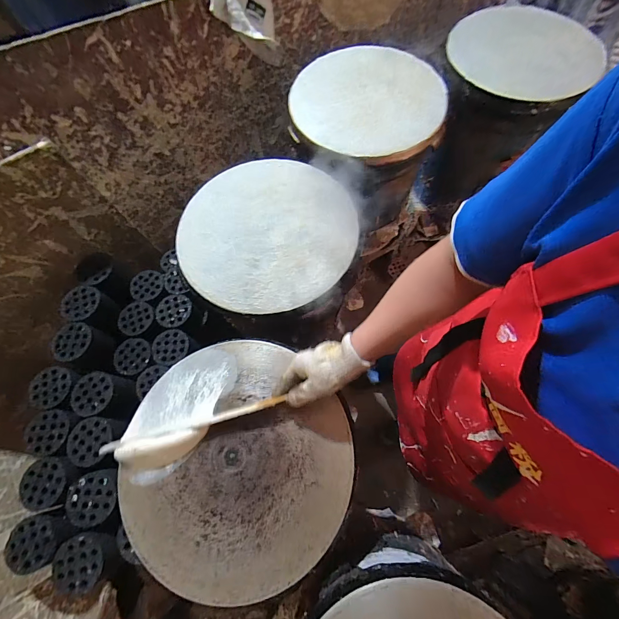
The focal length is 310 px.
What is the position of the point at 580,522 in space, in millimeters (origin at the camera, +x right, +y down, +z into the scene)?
(225, 177, 259)

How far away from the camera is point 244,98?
1.033 metres

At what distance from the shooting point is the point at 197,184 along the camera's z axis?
1237mm

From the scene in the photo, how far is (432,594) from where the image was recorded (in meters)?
0.437

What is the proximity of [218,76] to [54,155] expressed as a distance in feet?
1.767

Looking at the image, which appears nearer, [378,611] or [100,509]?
[378,611]

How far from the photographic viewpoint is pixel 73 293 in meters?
0.824

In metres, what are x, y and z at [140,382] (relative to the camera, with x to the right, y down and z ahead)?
(-0.442, 0.190, 0.815)

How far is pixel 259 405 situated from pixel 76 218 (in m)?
0.764

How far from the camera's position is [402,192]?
92.7cm

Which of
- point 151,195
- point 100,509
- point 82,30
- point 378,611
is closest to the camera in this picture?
point 378,611

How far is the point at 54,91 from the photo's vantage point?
81.8 cm

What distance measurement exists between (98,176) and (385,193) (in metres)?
0.944

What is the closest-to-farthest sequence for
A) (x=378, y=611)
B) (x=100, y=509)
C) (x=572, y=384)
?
(x=572, y=384), (x=378, y=611), (x=100, y=509)

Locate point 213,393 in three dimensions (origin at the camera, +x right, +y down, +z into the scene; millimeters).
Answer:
(-169, 147, 548)

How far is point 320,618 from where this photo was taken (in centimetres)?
43.5

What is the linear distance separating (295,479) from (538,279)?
16.98 inches

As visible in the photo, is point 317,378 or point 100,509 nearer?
point 317,378

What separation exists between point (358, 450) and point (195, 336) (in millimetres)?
764

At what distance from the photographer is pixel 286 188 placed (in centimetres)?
70.9

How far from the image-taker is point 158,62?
0.862 metres

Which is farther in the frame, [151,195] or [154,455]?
[151,195]

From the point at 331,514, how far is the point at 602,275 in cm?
45.7
